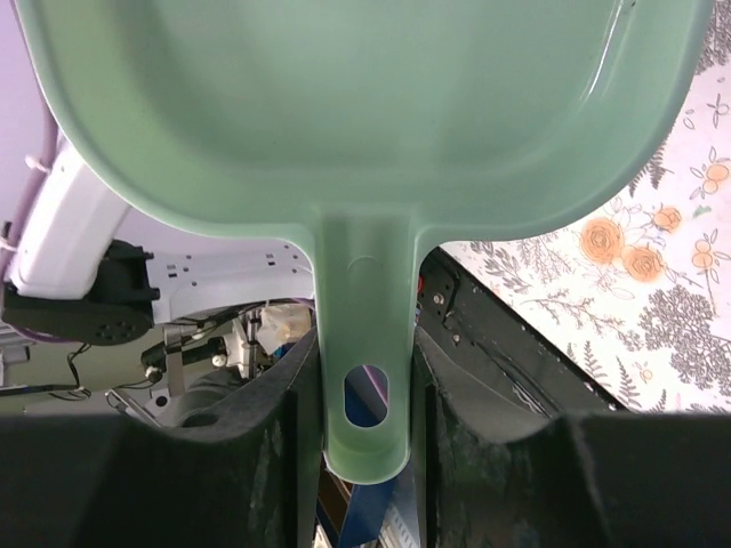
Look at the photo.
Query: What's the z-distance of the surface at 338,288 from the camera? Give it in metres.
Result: 0.116 m.
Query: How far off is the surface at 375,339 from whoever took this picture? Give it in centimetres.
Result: 12.1 cm.
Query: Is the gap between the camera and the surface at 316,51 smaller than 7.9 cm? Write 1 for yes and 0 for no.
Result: 0
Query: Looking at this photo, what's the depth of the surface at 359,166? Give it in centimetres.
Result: 12.4 cm.
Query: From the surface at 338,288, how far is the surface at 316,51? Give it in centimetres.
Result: 6.2 cm.
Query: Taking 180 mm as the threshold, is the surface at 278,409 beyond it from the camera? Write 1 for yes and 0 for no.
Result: 0
